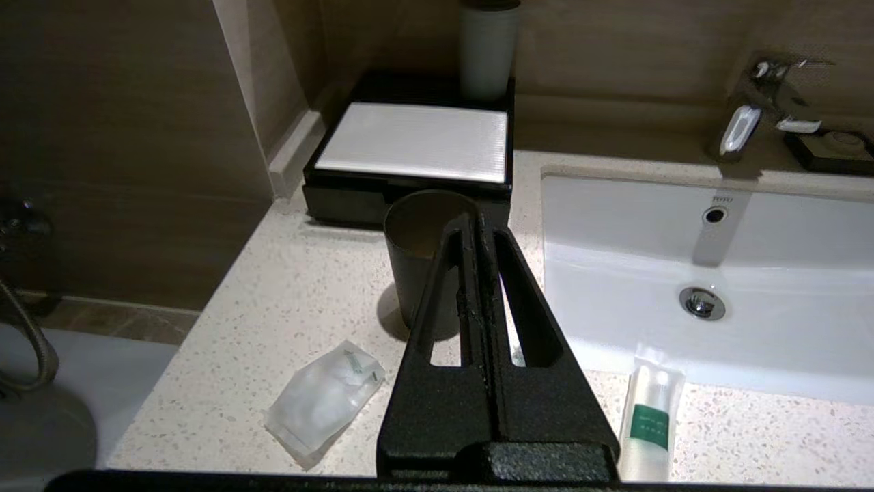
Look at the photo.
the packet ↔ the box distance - 34.4 cm.
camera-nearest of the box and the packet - The packet.
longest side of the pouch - 8.9 cm.
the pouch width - 5.7 cm.
